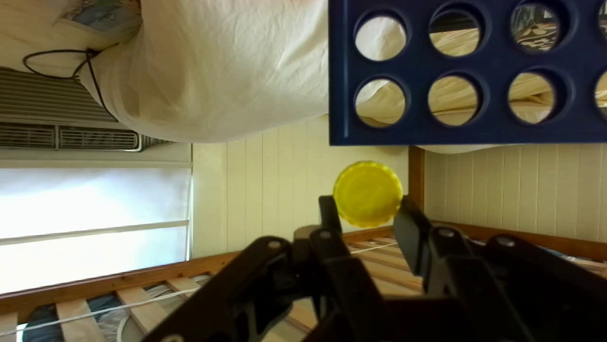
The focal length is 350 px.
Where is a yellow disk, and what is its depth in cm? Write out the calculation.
Position in the image: (367, 189)
Endpoints: (356, 225), (377, 163)
Size in the image = sqrt((377 - 356)**2 + (225 - 163)**2) = 65 px
Physical size ~ 3.1 cm
Distance = focal length * physical size / size in the image = 350 * 3.1 / 65 = 16.7 cm
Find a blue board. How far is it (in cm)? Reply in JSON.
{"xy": [572, 64], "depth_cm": 15.3}
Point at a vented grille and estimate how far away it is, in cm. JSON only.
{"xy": [77, 138], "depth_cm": 98.7}
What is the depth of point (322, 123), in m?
1.640
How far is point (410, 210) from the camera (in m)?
0.147
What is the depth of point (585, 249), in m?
1.440
